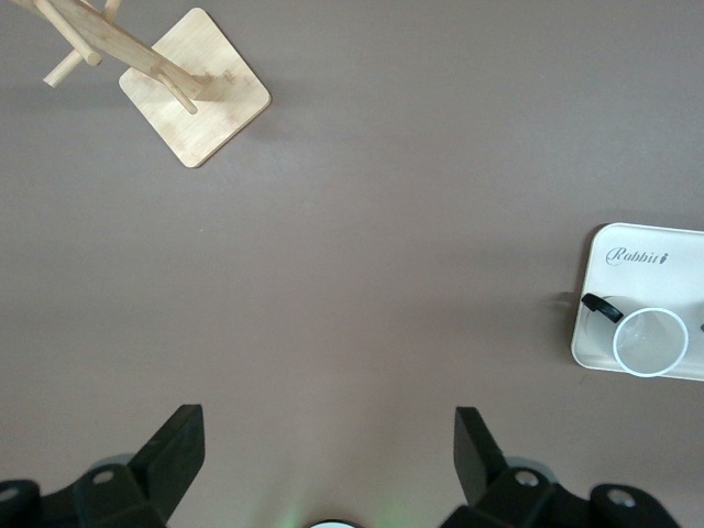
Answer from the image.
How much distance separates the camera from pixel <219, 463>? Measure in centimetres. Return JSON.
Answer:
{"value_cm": 70.3}
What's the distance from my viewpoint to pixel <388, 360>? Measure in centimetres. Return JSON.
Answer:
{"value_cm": 66.2}
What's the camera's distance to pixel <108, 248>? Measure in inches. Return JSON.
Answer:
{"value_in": 25.6}
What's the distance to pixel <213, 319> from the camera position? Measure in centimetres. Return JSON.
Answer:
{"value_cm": 66.2}
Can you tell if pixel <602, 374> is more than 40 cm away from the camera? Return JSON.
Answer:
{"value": true}
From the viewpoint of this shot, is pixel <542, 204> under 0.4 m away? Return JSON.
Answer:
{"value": false}
